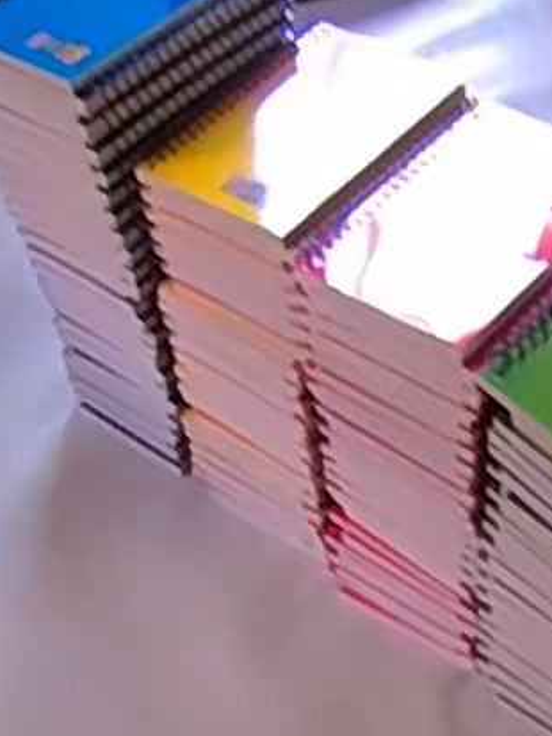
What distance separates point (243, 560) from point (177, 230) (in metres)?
0.19

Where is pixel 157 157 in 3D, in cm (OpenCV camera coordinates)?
(-5.0, -8.9, 55.7)

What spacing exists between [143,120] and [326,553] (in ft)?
0.75

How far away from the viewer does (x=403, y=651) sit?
2.016 feet

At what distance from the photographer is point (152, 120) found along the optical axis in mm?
570

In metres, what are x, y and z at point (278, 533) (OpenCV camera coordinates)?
(0.002, 0.086, 0.670)

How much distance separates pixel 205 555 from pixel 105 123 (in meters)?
0.25

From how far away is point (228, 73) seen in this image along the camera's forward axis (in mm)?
589

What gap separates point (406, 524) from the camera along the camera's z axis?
0.61 meters

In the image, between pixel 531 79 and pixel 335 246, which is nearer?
pixel 335 246

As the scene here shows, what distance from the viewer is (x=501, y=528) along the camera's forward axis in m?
0.52

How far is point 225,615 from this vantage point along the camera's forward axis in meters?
0.67

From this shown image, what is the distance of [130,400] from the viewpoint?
0.69 m

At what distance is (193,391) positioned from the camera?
2.141ft

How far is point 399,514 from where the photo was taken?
60.3 centimetres

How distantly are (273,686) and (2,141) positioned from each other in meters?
0.29

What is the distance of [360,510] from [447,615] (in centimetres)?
6.5

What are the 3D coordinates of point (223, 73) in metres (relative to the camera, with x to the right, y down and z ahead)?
(-0.023, -0.131, 0.587)

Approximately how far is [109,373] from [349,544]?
16.4 centimetres
